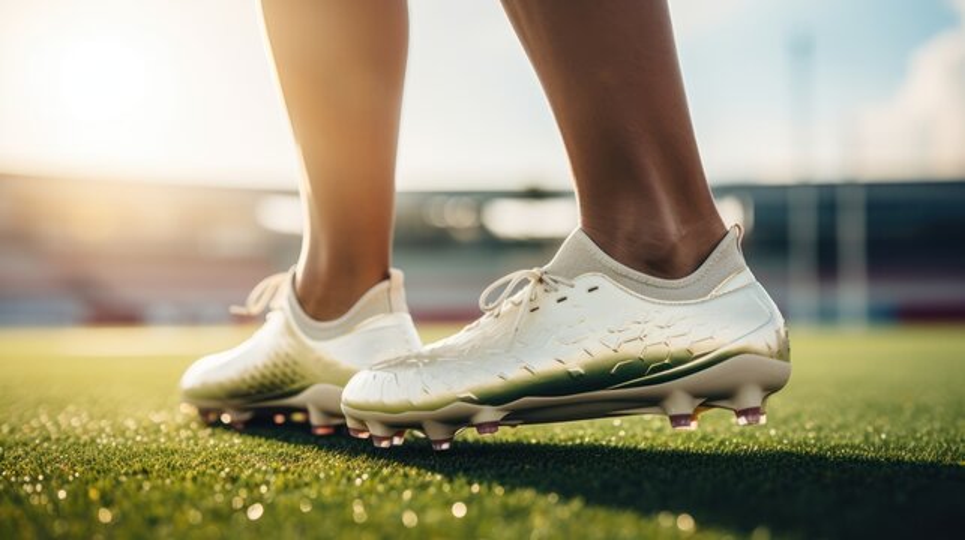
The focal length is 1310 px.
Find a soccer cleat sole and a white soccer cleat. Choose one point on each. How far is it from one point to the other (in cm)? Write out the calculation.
Soccer cleat sole: pixel (664, 399), depth ≈ 80.3 cm
White soccer cleat: pixel (589, 353), depth ≈ 80.4 cm
Difference across the image ≈ 5.4 cm
Depth difference = 80.4 - 80.3 = 0.1 cm
Distance = sqrt(difference across the image^2 + depth difference^2) = sqrt(5.4^2 + 0.1^2) = 5.4 cm
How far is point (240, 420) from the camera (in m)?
1.025
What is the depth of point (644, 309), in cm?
80.9
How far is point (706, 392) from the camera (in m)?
0.797
